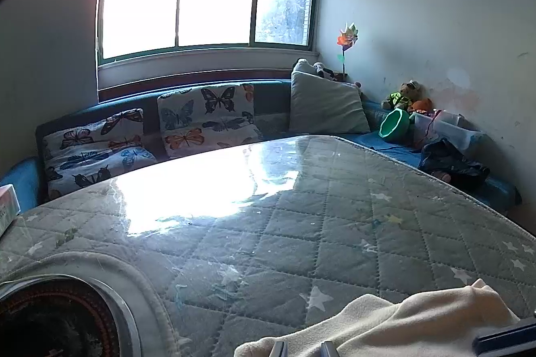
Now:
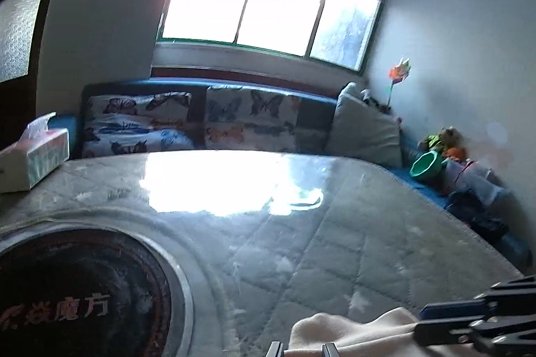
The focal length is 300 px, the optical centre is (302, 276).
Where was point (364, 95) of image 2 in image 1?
[317, 68]
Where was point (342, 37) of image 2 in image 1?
[283, 16]
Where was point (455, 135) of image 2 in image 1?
[417, 88]
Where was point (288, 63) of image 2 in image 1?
[234, 53]
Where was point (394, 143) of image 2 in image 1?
[357, 108]
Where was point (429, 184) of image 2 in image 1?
[399, 142]
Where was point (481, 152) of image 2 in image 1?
[446, 100]
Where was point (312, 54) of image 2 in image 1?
[257, 40]
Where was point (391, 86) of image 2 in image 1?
[343, 53]
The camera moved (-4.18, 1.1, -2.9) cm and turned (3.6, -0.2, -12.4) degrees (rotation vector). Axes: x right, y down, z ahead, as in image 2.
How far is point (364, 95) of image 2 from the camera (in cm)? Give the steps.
In image 1: (317, 68)
Lens distortion: too large to triangulate
Depth: about 203.4 cm
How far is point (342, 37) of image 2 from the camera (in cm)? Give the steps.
In image 1: (283, 16)
Lens distortion: too large to triangulate
Depth: about 230.5 cm
